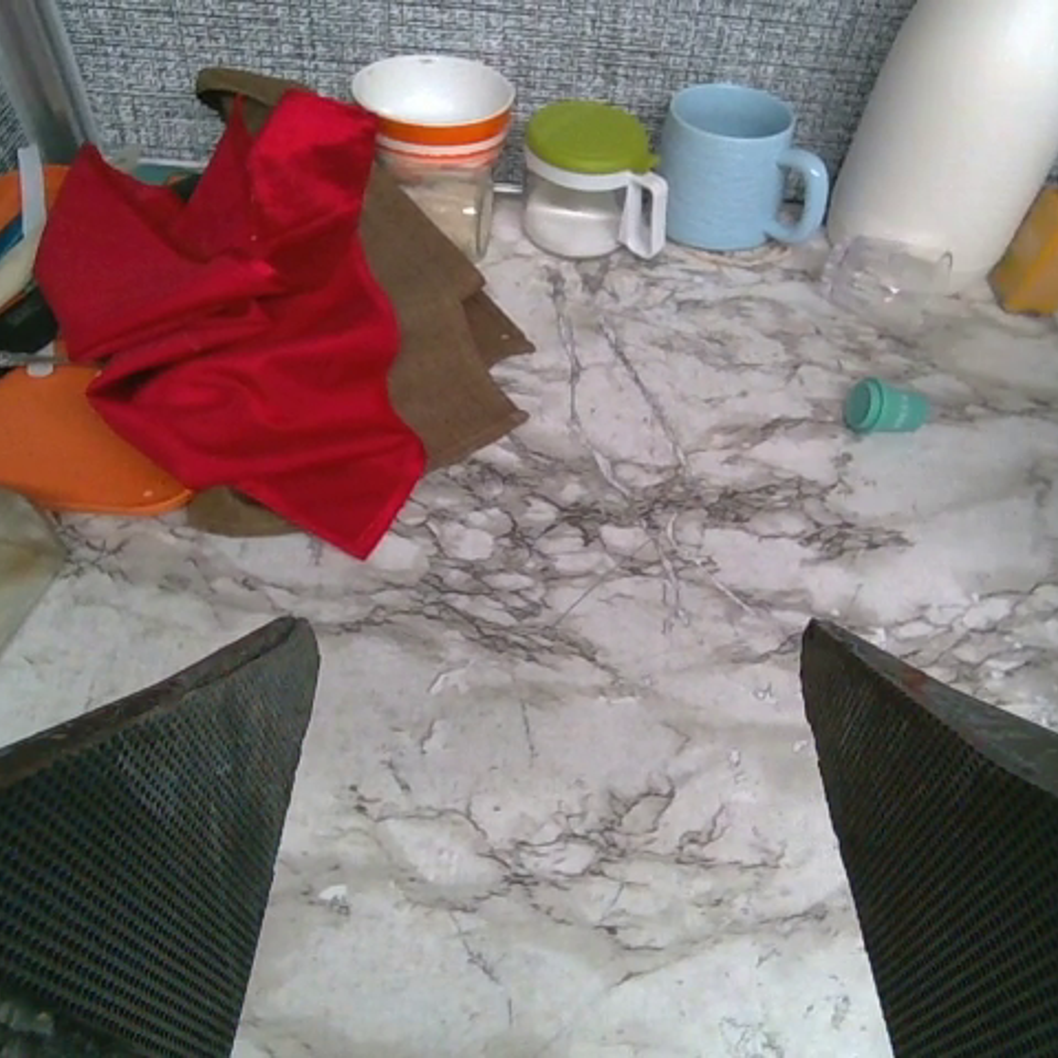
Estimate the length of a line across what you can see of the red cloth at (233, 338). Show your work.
True size ≈ 17.3 cm
Edges: (89, 361), (394, 314)
Size in the image = √((394 − 89)² + (361 − 314)²) = 309 px
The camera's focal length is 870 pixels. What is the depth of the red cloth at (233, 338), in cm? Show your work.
Distance from the camera = focal length × true size ÷ size in the image = 870 × 17.3 ÷ 309 = 48.7 cm
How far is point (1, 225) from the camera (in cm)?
58.4
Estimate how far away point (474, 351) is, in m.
0.54
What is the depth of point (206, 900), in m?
0.11
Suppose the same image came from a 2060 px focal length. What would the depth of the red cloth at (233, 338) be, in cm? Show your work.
Distance from the camera = focal length × true size ÷ size in the image = 2060 × 17.3 ÷ 309 = 115.3 cm
